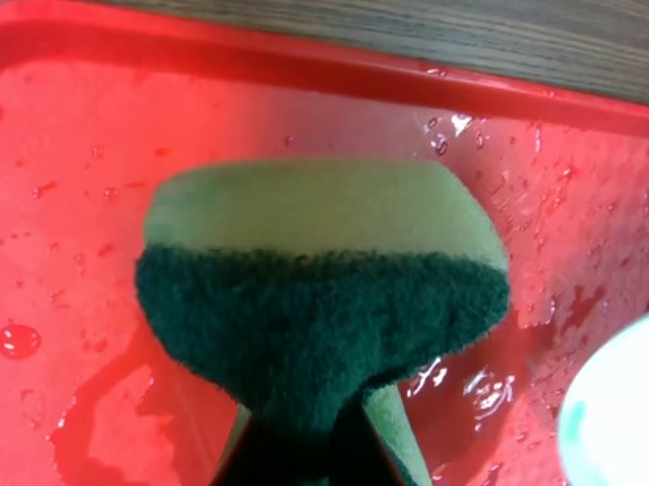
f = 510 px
How far away from the viewer does point [318, 16] sit?
It's about 0.170 m away.

Can you tell how far point [81, 209] is from the camera?
The camera is 0.155 m from point [81, 209].

what is distance between point [521, 414] and point [179, 346]
roughly 0.295 m

Is it more than 0.1 m from the camera to point [204, 352]?
nope

what is distance of point [19, 242] to the camera
0.151 m from the camera.

How far is point [179, 346] from me, looking through this camera?
It's about 0.074 m away.

From the camera, how far is point [521, 414]?
About 0.317 m.

